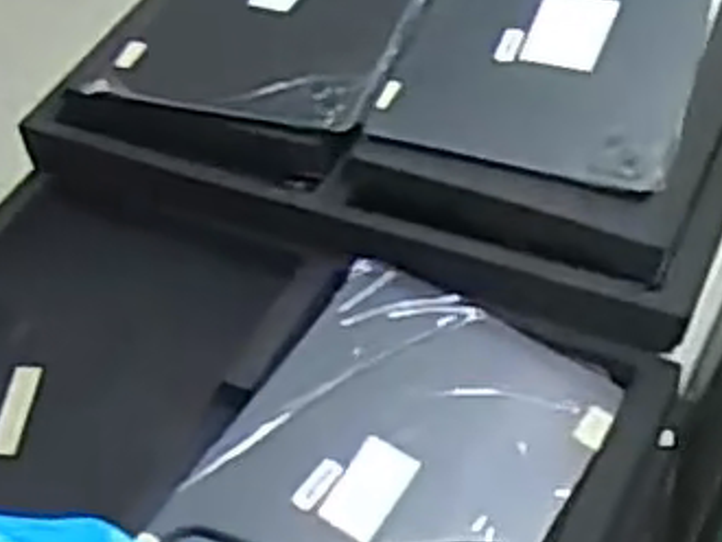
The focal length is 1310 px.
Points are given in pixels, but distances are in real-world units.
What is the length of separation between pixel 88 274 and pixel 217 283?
0.080m

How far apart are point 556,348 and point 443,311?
0.065 metres

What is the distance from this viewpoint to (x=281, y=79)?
0.784 m

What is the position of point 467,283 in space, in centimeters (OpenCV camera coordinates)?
(5.9, 0.7, 72.8)

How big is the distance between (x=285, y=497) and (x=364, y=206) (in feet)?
0.585

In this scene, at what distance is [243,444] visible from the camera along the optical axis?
0.674m

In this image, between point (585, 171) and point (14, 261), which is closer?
point (585, 171)

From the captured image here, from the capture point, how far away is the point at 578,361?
71.4 cm

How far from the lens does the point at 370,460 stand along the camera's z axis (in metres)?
0.672

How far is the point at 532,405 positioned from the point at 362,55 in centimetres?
23.9

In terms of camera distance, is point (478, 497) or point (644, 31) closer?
point (478, 497)

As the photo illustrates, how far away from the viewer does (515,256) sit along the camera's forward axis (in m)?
0.719

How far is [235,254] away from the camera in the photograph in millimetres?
780

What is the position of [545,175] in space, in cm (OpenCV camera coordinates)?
(10.1, -5.2, 71.5)

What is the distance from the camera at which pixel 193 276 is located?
77.6 centimetres

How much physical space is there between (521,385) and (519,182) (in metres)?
0.111

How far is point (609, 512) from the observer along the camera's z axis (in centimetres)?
67.5

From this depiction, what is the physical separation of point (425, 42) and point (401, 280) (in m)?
0.157

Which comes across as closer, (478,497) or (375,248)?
(478,497)

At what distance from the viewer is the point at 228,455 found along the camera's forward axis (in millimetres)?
673

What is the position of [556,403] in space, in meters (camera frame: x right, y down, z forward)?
(0.103, 0.070, 0.694)
